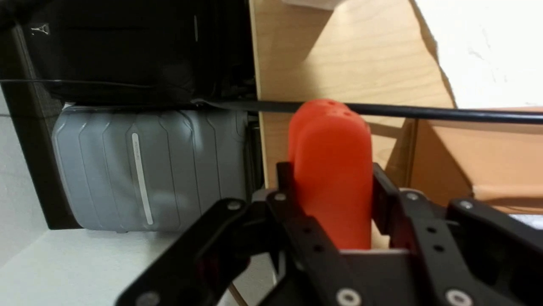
### How far is the spot at (49, 116) from me, looking through this camera?
(A) 38 inches (B) 147 inches (C) 290 inches (D) 74 inches
A

### I'd like the distance from the camera to the spot at (409, 294).
(A) 2 inches (B) 3 inches (C) 1 inch (D) 7 inches
B

### Is the spot at (345, 80) farther from the camera than the spot at (14, 16)?
(A) Yes (B) No
B

